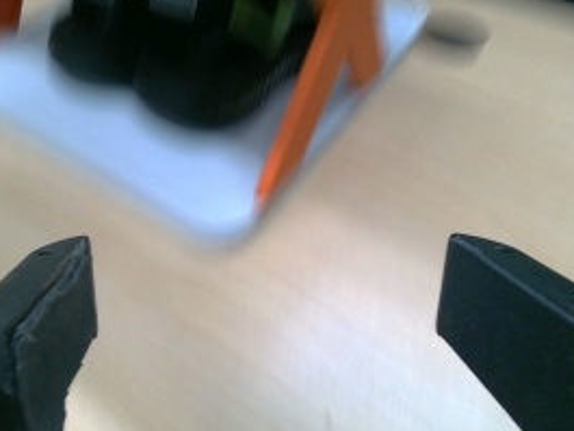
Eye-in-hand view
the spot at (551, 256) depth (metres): 0.24
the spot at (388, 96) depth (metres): 0.31
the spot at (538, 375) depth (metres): 0.08
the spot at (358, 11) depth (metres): 0.22
